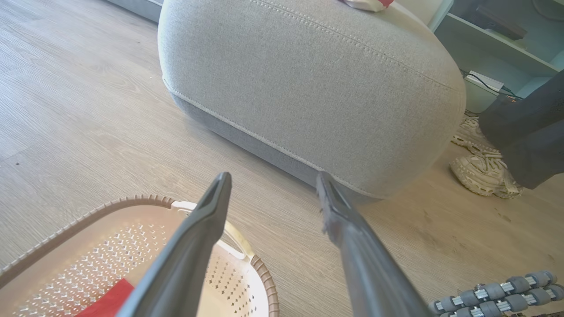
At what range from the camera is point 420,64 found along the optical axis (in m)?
0.300

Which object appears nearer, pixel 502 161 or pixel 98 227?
pixel 98 227

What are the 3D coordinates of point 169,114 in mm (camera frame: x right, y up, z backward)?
(-301, 104, -586)

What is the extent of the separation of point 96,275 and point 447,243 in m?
0.733

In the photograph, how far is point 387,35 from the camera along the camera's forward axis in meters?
0.313

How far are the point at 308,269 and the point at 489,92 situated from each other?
1637 mm

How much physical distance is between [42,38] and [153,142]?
0.610 meters

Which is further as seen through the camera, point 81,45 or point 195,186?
point 81,45

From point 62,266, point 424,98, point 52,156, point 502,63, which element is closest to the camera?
point 62,266

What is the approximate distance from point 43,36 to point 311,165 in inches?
38.04

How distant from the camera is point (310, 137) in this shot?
15.28 inches

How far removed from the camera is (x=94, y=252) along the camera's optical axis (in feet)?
0.783

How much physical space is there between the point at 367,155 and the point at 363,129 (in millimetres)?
50

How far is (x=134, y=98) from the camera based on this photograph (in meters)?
0.590

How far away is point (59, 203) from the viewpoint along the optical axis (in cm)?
35.8

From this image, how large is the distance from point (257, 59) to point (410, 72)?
0.232m

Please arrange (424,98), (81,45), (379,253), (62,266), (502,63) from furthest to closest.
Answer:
(502,63) → (81,45) → (424,98) → (62,266) → (379,253)

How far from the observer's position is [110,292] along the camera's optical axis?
27.6cm

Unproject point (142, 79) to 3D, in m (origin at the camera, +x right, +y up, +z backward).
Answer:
(-0.425, 0.228, -0.661)

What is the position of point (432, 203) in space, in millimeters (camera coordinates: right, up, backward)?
(465, -157, -643)

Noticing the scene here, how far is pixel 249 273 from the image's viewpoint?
0.243 meters

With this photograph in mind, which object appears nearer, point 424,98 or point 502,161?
point 424,98

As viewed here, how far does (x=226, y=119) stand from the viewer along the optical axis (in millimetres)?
449
